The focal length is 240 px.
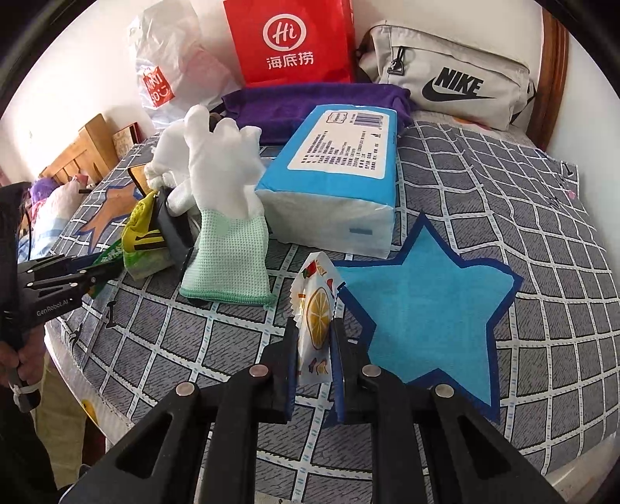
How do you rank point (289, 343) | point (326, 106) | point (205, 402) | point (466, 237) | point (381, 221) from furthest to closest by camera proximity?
point (326, 106) → point (466, 237) → point (381, 221) → point (289, 343) → point (205, 402)

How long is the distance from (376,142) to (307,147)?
0.053 m

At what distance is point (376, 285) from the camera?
0.155 m

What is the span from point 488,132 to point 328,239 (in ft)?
1.269

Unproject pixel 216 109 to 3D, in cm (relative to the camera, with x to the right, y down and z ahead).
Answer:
(-18.9, -29.6, 36.0)

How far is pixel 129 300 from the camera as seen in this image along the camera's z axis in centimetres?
17.1

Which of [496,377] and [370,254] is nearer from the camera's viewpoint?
[496,377]

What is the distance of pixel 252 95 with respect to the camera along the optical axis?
0.398 meters

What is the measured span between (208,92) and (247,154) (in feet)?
1.310

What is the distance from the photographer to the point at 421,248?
0.170 meters

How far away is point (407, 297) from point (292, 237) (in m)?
0.093

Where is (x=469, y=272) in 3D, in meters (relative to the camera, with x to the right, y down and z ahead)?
(0.112, 0.006, 0.147)

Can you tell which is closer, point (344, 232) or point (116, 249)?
point (344, 232)

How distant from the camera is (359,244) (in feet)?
0.533

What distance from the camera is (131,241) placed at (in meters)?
0.152

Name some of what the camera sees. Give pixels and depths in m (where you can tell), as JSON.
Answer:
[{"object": "large blue tissue pack", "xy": [333, 175], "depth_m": 0.141}, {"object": "grey Nike bag", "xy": [453, 78]}, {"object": "red paper bag", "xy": [291, 39]}, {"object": "purple towel", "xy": [310, 101], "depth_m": 0.369}, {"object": "mint cuff", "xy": [224, 220], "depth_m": 0.137}]

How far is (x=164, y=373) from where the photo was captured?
133mm

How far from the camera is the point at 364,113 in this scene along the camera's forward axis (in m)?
0.194
